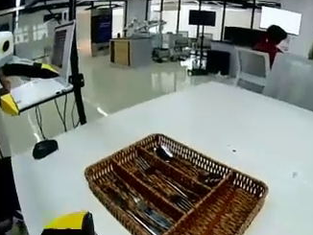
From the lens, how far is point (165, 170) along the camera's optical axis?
19.08 inches

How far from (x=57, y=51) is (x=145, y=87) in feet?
10.324

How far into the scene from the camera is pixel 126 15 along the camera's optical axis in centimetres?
654.5

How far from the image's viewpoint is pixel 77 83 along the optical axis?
34.96 inches

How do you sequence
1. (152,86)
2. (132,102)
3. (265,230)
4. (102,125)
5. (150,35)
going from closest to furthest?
(265,230) < (102,125) < (132,102) < (152,86) < (150,35)

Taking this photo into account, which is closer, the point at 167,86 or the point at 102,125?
the point at 102,125

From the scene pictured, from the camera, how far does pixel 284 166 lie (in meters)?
0.484

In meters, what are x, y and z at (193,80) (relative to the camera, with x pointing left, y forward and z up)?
(-0.792, 4.336, 0.826)

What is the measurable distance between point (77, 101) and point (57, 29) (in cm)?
36.4

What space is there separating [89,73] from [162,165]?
5.276m

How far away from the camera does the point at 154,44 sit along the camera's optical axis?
6.103m

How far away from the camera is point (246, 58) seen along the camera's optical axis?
203.6 centimetres

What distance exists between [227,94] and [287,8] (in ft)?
16.947

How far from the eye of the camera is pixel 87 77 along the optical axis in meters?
4.923

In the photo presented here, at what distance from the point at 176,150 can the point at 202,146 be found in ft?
0.323

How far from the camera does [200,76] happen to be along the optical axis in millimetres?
4641

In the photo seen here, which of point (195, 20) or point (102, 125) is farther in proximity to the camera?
point (195, 20)

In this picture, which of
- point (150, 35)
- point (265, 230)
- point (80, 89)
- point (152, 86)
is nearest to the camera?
point (265, 230)

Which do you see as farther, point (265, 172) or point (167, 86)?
point (167, 86)

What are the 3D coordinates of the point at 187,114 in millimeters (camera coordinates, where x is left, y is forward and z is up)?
(-128, 823, 12)

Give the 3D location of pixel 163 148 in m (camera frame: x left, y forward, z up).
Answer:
(-0.019, 0.554, -0.087)

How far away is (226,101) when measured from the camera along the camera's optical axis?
942mm

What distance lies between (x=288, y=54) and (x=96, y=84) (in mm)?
4012
